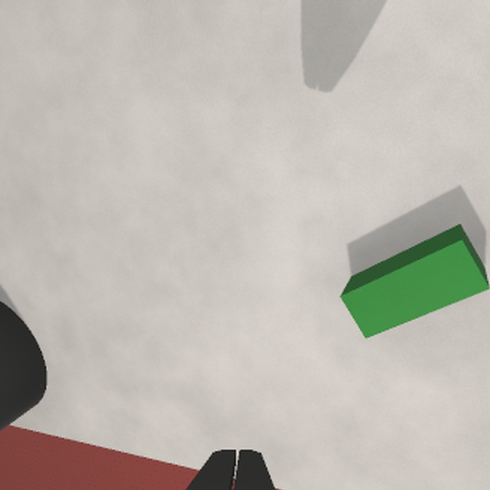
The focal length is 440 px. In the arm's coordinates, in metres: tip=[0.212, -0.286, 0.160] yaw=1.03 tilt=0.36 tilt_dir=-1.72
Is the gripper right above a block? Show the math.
Block: at (416, 283)
Where the gripper would land: (345, 275)
Gap right in the picture ≈ 0.036 m
Gap up in the picture ≈ 0.011 m
Picture right, in the arm's axes = (cos(yaw), sin(yaw)) = (cos(1.03), sin(1.03)) = (0.515, 0.857)
Picture up, in the arm's axes = (-sin(yaw), cos(yaw)) = (-0.857, 0.515)
Move = gap right * picture right + gap up * picture up = 0.036 * (0.515, 0.857) + 0.011 * (-0.857, 0.515) = (0.009, 0.037) m
Goal = tip + move = (0.212, -0.286) + (0.009, 0.037) = (0.221, -0.249) m
Distance to move = sqrt(0.009^2 + 0.037^2) = 0.038 m
Lined up (within 0.02 m)? 0.038 >= 0.02, so no
